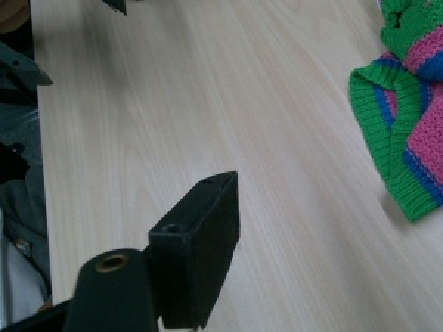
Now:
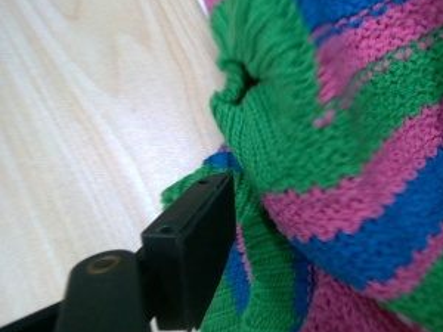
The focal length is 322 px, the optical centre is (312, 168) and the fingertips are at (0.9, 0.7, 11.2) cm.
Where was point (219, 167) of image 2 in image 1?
[379, 64]
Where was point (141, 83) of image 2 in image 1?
[332, 36]
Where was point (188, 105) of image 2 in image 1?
[357, 47]
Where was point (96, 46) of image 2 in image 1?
[308, 22]
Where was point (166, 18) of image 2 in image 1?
[344, 10]
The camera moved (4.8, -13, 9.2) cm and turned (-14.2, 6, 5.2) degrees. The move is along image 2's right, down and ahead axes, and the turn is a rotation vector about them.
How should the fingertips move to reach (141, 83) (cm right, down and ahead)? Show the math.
Same point in image 1: (332, 36)
Lens distortion: small
With the camera's turn undone = (332, 36) rotated by (14.2, -6, -5.2) degrees = (281, -70)
Parallax in y = -70 − 83 = -153 px
Pixels from centre = -70 − 168 = -238 px
Depth = (focal length × move down − pixels from centre × move ahead) ÷ parallax = (322 × (-13) − (-238) × 9.2) ÷ (-153) = (-4186 − (-2189.6)) ÷ (-153) = -1996.4 ÷ (-153) = 13.0 cm
Right of the camera = (x − centre x) × depth ÷ focal length = (141 − 312) × 13.0 ÷ 322 = -6.9 cm
Down from the camera = (y − centre y) × depth ÷ focal length = (83 − 168) × 13.0 ÷ 322 = -3.4 cm
From the fingertips = (right, down, depth) − fingertips = (-6.9, -3.4, 13.0) − (0.9, 0.7, 11.2) = (-7.8, -4.1, 1.8) cm
Between the fingers? no
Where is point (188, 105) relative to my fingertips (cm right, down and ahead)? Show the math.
Same point in image 1: (357, 47)
Lens distortion: small
With the camera's turn undone = (357, 47) rotated by (14.2, -6, -5.2) degrees = (310, -57)
Parallax in y = -57 − 105 = -162 px
Pixels from centre = -57 − 168 = -225 px
Depth = (focal length × move down − pixels from centre × move ahead) ÷ parallax = (322 × (-13) − (-225) × 9.2) ÷ (-162) = (-4186 − (-2070)) ÷ (-162) = -2116 ÷ (-162) = 13.1 cm
Right of the camera = (x − centre x) × depth ÷ focal length = (188 − 312) × 13.1 ÷ 322 = -5.0 cm
Down from the camera = (y − centre y) × depth ÷ focal length = (105 − 168) × 13.1 ÷ 322 = -2.6 cm
From the fingertips = (right, down, depth) − fingertips = (-5.0, -2.6, 13.1) − (0.9, 0.7, 11.2) = (-5.9, -3.3, 1.9) cm
Between the fingers? no
